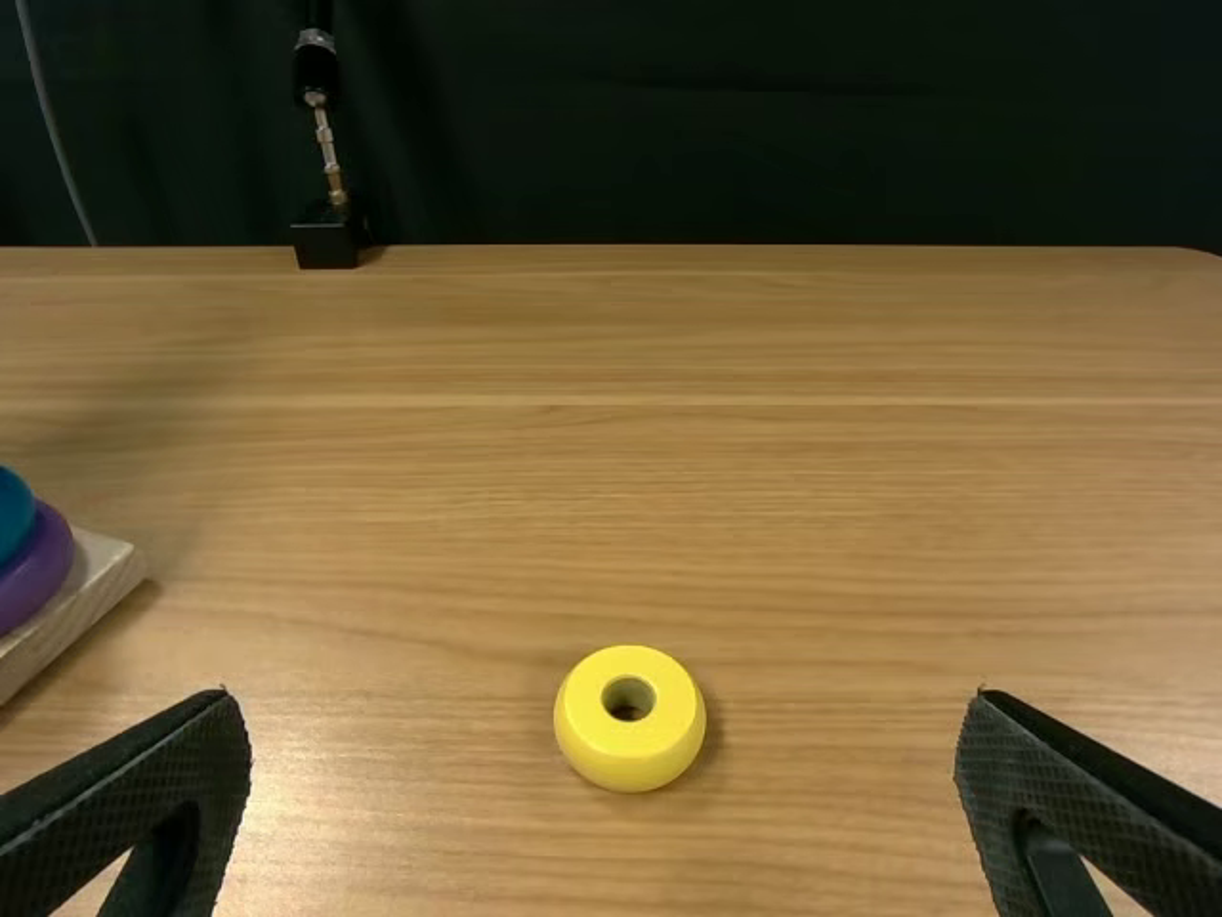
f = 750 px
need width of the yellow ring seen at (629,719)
Probably around 5 cm.

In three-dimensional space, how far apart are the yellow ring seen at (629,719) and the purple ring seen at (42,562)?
22 cm or so.

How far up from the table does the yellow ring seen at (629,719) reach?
Its top is 2 cm up.

